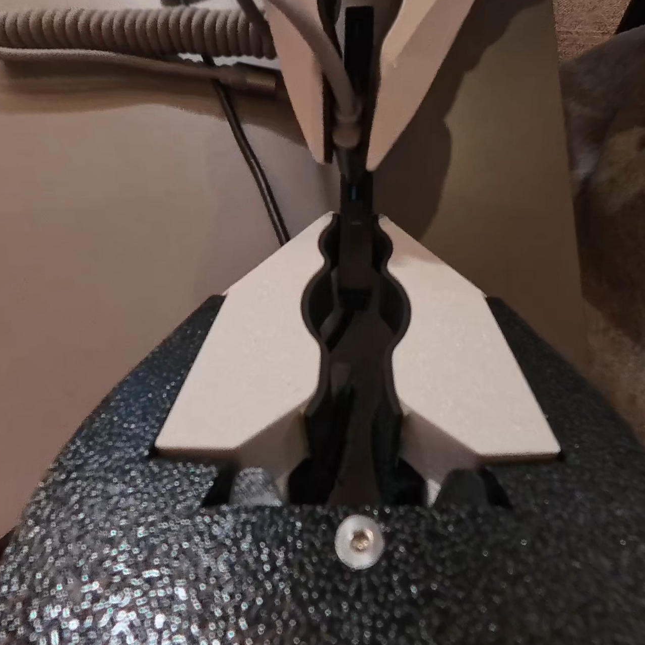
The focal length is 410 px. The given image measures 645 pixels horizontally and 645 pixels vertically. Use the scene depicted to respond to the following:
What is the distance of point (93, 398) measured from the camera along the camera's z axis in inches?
6.11

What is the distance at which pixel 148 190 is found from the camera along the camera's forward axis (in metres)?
0.162

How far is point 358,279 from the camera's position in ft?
0.413

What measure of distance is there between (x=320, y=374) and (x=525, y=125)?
0.486 feet

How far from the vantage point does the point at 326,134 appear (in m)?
0.097

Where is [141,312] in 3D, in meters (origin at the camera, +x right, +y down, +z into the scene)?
(-0.066, -0.006, 0.157)

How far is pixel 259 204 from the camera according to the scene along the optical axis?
0.159m

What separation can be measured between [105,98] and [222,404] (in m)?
0.161

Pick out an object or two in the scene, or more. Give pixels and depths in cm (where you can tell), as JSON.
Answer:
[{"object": "grey cable", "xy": [322, 38]}, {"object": "slim black hub", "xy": [355, 247], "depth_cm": 12.5}, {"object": "table", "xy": [28, 247], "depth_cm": 16.2}]

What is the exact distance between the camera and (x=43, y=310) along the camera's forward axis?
0.159m

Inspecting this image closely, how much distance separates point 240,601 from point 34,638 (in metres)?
0.021

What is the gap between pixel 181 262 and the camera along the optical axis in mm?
158

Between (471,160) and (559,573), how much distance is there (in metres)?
0.147

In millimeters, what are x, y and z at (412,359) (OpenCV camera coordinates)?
(18, 6, 80)

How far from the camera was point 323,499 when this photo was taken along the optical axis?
0.483 ft
